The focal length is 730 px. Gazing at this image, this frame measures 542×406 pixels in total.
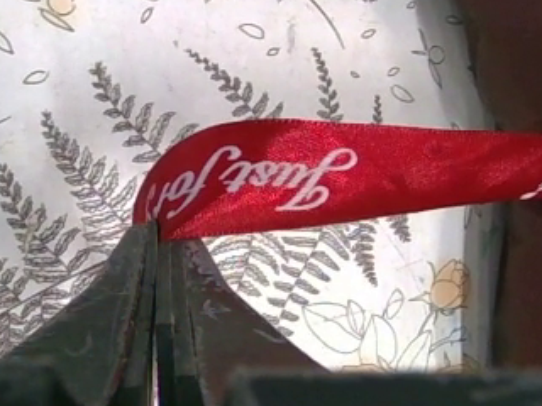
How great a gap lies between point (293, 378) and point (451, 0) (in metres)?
0.244

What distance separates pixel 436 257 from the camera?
25.7cm

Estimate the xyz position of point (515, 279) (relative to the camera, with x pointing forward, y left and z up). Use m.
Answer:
(0.253, -0.079, -0.025)

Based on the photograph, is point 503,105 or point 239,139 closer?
point 239,139

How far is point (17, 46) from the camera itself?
179mm

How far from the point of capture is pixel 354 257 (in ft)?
0.782

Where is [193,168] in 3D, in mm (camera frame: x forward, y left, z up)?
(139, 15, 7)

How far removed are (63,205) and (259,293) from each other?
6.6 centimetres

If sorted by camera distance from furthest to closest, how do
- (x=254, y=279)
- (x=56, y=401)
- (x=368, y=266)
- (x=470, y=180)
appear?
(x=368, y=266) → (x=254, y=279) → (x=470, y=180) → (x=56, y=401)

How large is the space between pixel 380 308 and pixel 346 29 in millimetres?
91

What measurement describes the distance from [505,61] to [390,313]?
0.088m

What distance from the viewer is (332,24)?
231 mm

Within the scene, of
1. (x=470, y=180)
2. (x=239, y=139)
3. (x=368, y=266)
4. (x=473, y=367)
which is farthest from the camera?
(x=473, y=367)

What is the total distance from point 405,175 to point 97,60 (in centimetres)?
8.9

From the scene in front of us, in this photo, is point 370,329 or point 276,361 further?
point 370,329

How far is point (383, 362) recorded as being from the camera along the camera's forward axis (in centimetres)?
24.7

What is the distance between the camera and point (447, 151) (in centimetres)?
15.9

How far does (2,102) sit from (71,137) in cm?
2.0

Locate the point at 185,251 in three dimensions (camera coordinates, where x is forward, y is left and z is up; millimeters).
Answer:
(124, 15, -8)

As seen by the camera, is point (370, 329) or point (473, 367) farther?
point (473, 367)

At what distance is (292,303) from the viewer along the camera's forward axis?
0.743ft

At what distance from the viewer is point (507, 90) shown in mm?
234

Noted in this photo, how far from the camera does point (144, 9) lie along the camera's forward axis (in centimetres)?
19.7
